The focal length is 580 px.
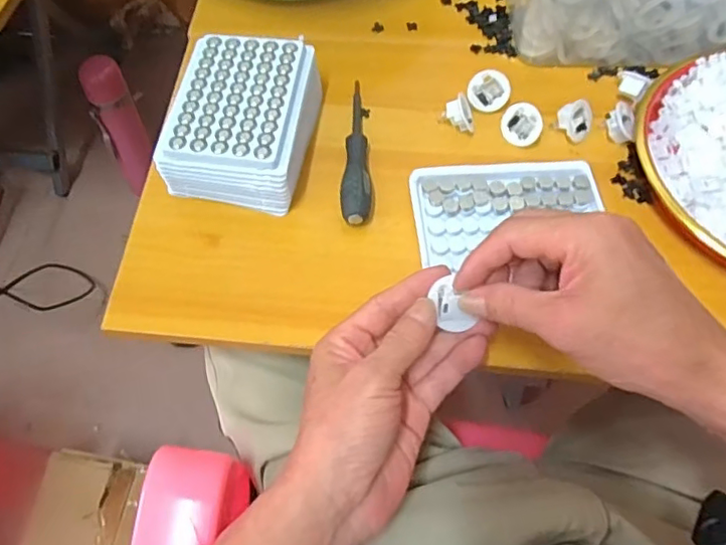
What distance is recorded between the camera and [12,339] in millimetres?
847

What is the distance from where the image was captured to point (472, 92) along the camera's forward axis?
47.3cm

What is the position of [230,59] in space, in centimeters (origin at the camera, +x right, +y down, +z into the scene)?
(-10.0, -16.2, 42.2)

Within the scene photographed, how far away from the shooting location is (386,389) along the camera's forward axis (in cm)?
31.7

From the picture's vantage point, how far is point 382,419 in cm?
31.3

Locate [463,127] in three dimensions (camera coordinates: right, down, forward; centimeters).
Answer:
(7.8, -11.6, 46.3)

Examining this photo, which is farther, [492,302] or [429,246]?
[429,246]

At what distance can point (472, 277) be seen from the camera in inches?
13.26

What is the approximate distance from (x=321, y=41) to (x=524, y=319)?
0.32 m

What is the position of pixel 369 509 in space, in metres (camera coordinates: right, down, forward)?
(0.002, 0.121, 0.313)

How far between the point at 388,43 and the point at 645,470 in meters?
0.39

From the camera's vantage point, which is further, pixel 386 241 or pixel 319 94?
pixel 319 94

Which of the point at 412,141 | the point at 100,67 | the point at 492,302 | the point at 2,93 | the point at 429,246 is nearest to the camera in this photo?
the point at 492,302

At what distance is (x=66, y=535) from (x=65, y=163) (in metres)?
0.58

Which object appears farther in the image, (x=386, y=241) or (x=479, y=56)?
(x=479, y=56)

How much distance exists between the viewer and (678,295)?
0.967 ft

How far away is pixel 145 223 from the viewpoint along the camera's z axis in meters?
0.42

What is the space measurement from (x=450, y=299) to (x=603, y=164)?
20.1 centimetres

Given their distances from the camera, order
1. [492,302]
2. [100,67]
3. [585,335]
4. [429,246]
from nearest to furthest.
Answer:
[585,335]
[492,302]
[429,246]
[100,67]

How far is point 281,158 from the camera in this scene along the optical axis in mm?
390

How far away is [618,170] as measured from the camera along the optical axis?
0.46 meters

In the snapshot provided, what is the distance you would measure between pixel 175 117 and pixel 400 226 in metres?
0.18

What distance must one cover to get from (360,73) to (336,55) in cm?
2.9
